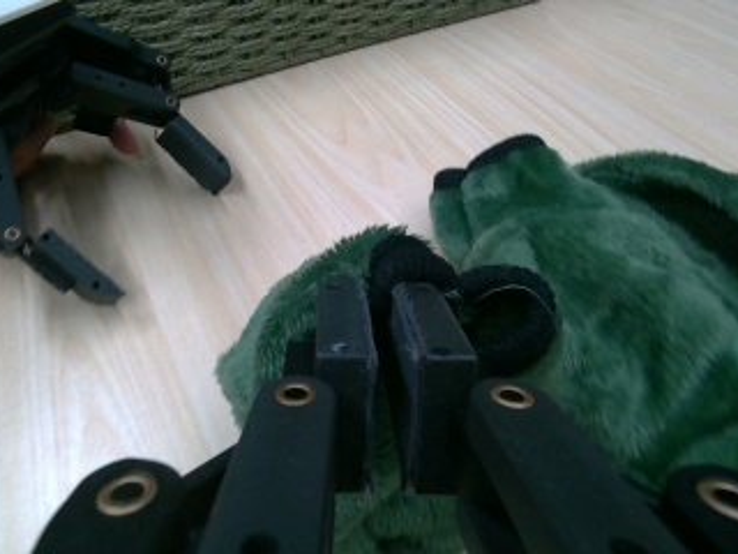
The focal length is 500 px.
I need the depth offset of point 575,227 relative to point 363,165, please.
-9.0 cm.
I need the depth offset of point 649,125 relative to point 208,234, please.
5.5 cm.
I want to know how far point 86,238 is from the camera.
24.6 cm.
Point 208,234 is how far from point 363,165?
9.4 cm.
